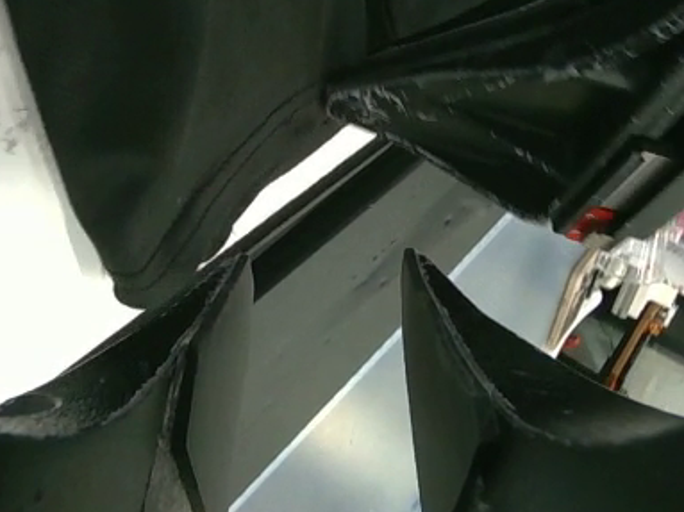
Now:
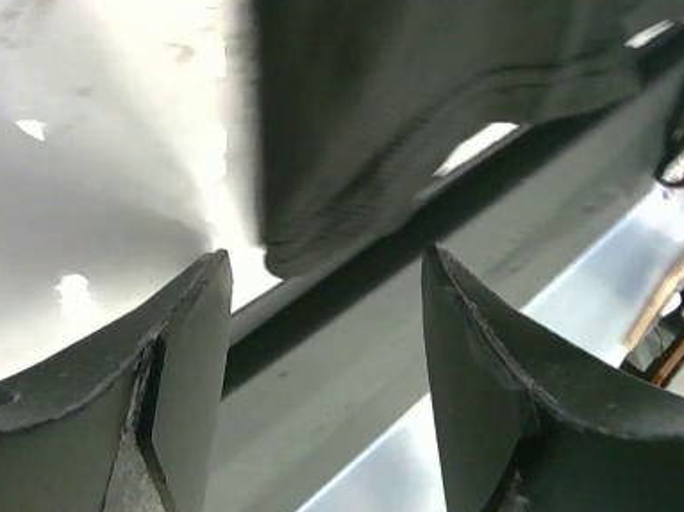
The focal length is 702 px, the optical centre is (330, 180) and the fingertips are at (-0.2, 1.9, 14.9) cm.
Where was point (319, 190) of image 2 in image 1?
[154, 226]
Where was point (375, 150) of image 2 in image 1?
[191, 190]
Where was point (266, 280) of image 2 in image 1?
[123, 306]
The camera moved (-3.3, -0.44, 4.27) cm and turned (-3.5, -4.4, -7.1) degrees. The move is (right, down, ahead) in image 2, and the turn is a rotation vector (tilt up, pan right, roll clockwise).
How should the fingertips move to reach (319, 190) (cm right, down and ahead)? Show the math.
Same point in image 1: (154, 226)
Lens distortion: small
With the camera's turn undone = (154, 226) rotated by (3.5, 4.4, 7.1) degrees = (209, 164)
Shift in x = 209 - 319 = -110 px
Pixels from centre = 209 - 330 = -121 px
Depth = (focal length · move right - pixels from centre · move ahead) / shift = (702 · (-3.3) - (-121) · 4.27) / (-110) = (-2316.6 - (-516.67)) / (-110) = -1799.93 / (-110) = 16.4 cm
Right of the camera = (x - centre x) · depth / focal length = (319 - 330) · 16.4 / 702 = -0.3 cm
Down from the camera = (y - centre y) · depth / focal length = (190 - 180) · 16.4 / 702 = 0.2 cm
From the fingertips = (right, down, depth) - fingertips = (-0.3, 0.2, 16.4) - (-0.2, 1.9, 14.9) = (-0.1, -1.7, 1.5) cm
Between the fingers? no
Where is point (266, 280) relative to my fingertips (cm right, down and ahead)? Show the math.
Same point in image 1: (123, 306)
Lens distortion: small
With the camera's turn undone = (123, 306) rotated by (3.5, 4.4, 7.1) degrees = (171, 238)
Shift in x = 171 - 266 = -95 px
Pixels from centre = 171 - 330 = -159 px
Depth = (focal length · move right - pixels from centre · move ahead) / shift = (702 · (-3.3) - (-159) · 4.27) / (-95) = (-2316.6 - (-678.93)) / (-95) = -1637.67 / (-95) = 17.2 cm
Right of the camera = (x - centre x) · depth / focal length = (266 - 330) · 17.2 / 702 = -1.6 cm
Down from the camera = (y - centre y) · depth / focal length = (280 - 180) · 17.2 / 702 = 2.5 cm
From the fingertips = (right, down, depth) - fingertips = (-1.6, 2.5, 17.2) - (-0.2, 1.9, 14.9) = (-1.4, 0.6, 2.3) cm
Between the fingers? no
